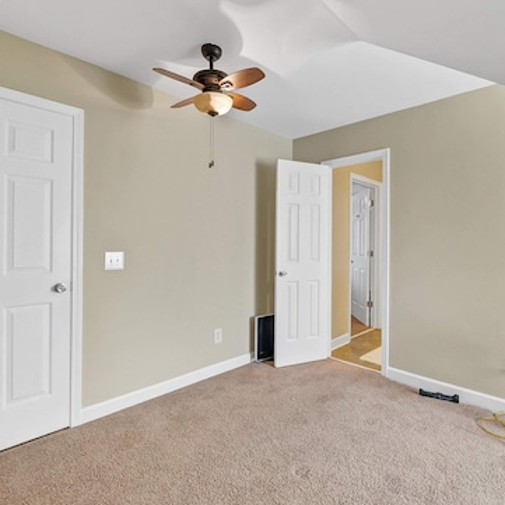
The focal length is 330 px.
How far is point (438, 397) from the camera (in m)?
2.60
